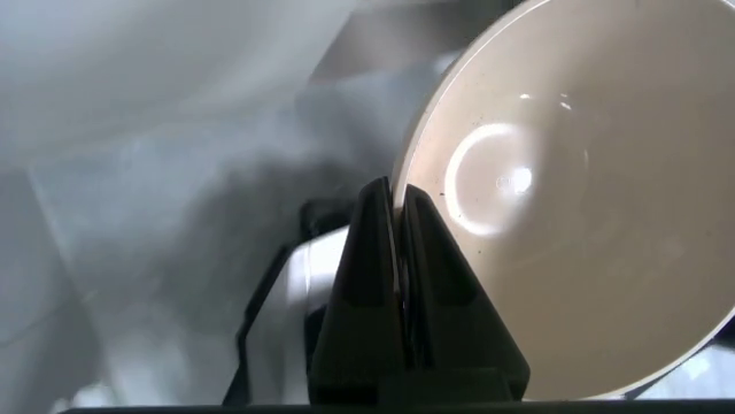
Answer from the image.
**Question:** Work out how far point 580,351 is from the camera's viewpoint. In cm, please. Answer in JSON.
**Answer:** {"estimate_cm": 15.8}

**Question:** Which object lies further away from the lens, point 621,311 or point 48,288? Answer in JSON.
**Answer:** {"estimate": "point 48,288"}

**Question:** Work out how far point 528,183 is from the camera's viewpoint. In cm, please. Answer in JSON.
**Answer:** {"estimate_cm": 17.9}

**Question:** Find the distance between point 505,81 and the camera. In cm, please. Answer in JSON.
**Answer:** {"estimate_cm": 15.1}

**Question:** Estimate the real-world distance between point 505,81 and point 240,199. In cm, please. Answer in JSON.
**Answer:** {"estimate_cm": 63.7}

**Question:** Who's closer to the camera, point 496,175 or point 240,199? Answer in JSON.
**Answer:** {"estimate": "point 496,175"}

